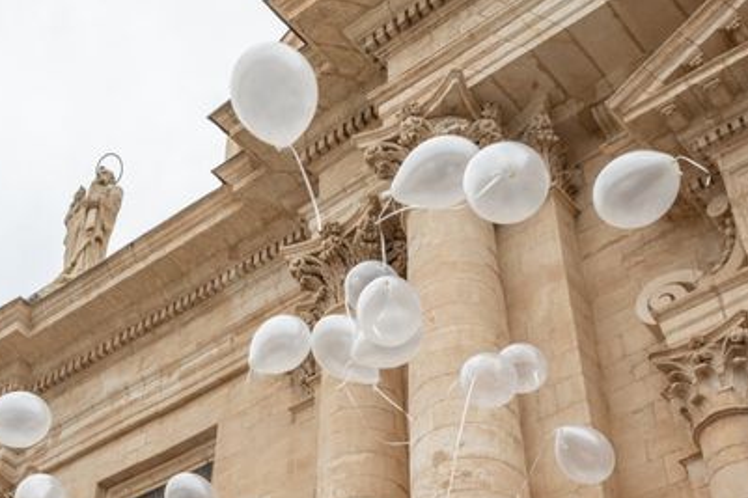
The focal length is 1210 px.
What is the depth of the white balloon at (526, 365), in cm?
793.8
